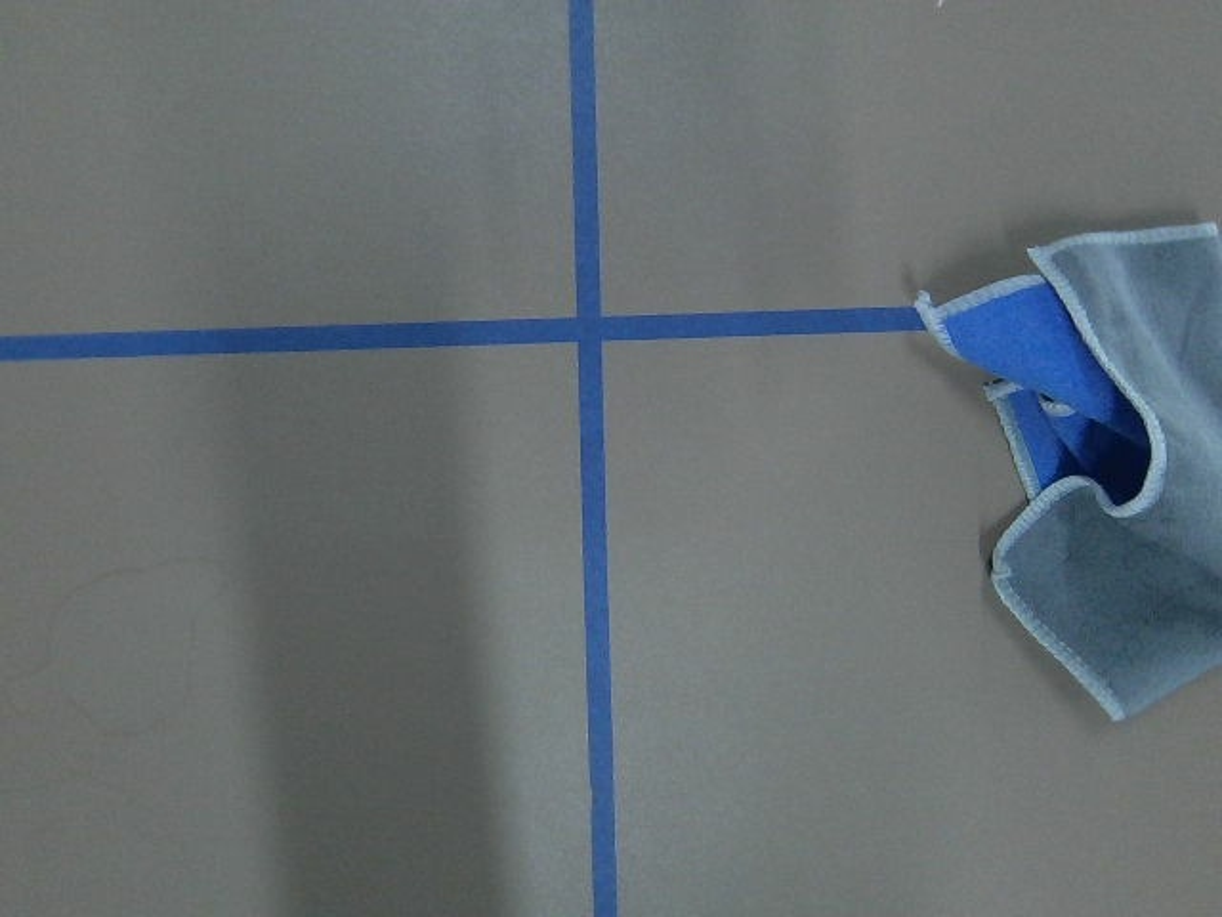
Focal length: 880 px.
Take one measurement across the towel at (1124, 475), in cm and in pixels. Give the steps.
Actual size: about 18.7 cm
Opposite edges: (1060, 243), (1182, 684)
Apparent size = sqrt((1182 - 1060)^2 + (684 - 243)^2) = 458 px
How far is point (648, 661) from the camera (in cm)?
36.9
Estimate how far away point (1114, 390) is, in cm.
32.3
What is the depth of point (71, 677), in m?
0.368
